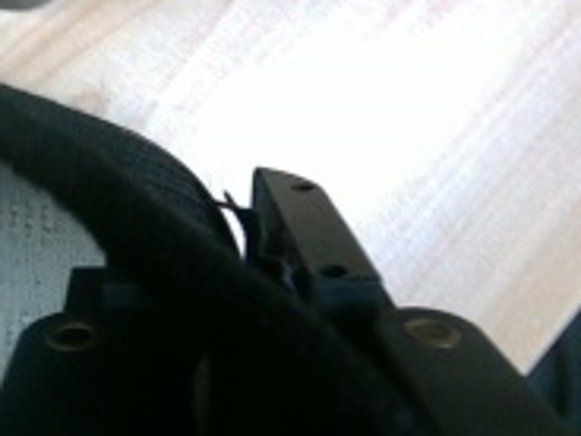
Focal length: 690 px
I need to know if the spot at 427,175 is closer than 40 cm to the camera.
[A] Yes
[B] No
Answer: A
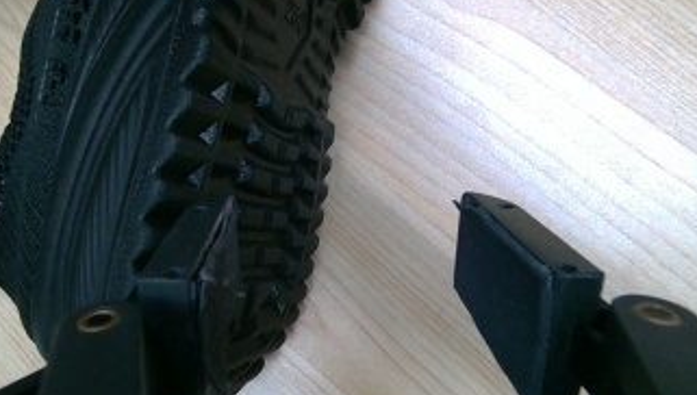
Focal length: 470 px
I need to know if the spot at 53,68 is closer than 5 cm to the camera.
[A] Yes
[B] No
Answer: B
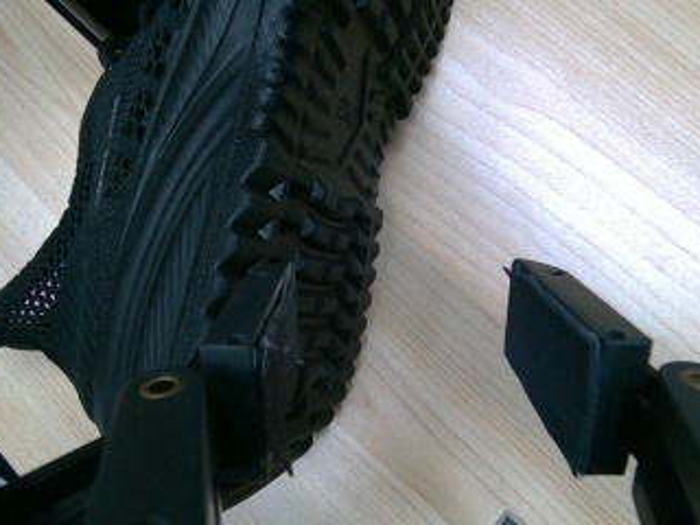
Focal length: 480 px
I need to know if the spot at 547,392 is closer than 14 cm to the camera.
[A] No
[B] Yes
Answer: B
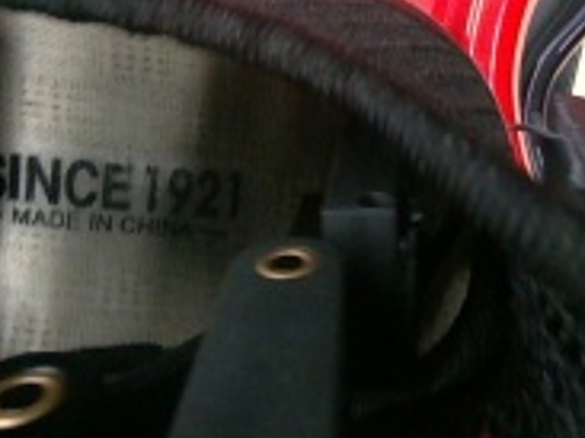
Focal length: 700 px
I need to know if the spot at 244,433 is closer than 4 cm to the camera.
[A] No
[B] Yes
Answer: A
